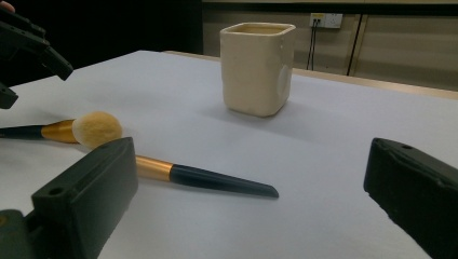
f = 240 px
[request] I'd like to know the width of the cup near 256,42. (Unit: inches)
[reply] 3.6 in
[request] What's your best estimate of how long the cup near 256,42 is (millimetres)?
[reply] 135 mm
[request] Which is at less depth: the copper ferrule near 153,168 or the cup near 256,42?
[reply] the copper ferrule
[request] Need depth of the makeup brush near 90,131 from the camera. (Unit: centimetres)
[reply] 24.2 cm
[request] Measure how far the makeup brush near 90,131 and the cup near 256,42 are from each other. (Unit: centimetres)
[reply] 20.3 cm
